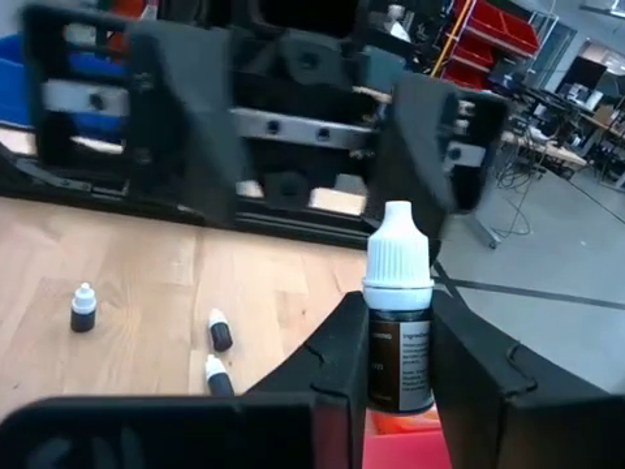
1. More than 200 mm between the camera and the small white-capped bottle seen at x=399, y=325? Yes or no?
no
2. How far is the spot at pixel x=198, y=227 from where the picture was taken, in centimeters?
58.0 cm
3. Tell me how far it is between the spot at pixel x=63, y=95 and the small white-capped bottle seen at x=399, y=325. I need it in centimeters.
13.5 cm
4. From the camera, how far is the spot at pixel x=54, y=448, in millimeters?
38 mm
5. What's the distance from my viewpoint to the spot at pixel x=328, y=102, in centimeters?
17.2 cm
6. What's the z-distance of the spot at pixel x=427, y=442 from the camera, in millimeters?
344 mm
